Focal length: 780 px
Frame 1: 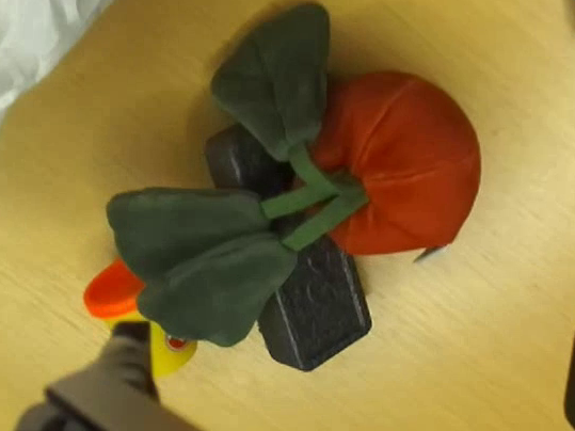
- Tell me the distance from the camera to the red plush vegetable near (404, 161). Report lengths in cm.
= 34.6
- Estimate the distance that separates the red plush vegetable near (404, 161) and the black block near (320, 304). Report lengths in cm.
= 9.2
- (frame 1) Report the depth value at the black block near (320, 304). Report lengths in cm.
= 39.7
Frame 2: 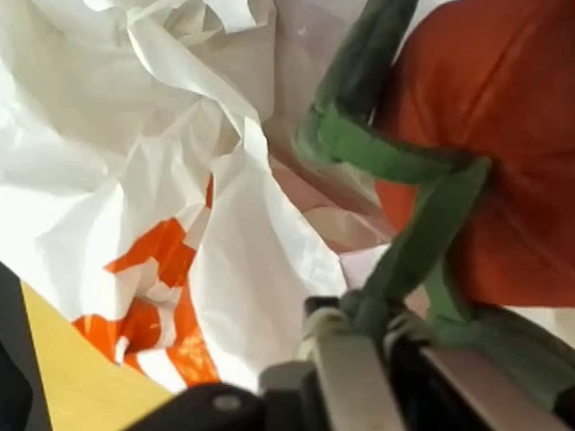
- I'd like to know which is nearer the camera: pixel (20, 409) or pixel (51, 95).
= pixel (51, 95)
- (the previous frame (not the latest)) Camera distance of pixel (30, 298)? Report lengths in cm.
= 45.0
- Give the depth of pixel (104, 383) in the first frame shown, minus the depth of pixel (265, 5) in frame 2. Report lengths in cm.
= -22.6
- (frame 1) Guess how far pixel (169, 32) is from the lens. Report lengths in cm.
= 38.6
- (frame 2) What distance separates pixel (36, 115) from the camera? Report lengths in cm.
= 33.0
